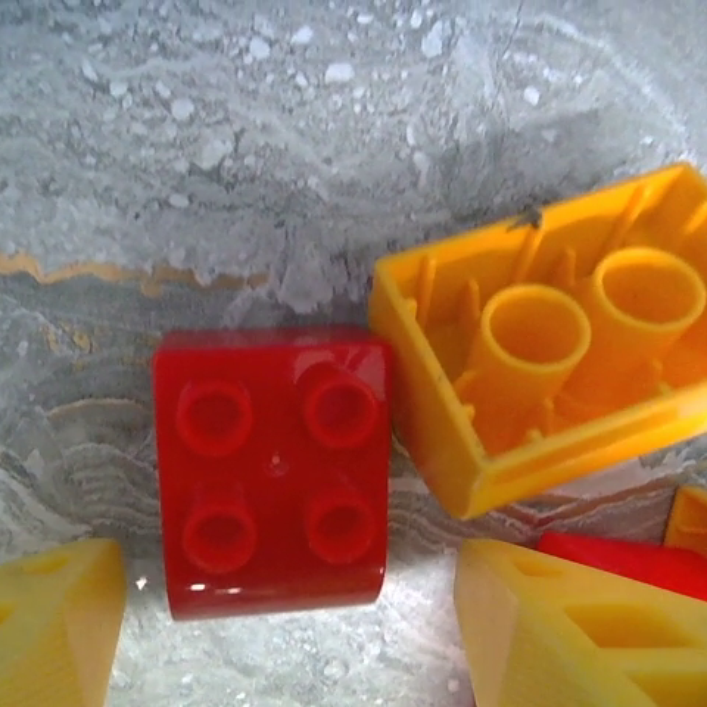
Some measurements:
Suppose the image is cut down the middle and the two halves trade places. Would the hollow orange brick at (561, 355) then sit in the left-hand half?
yes

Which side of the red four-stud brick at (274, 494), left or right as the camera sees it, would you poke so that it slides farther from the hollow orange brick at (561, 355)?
right

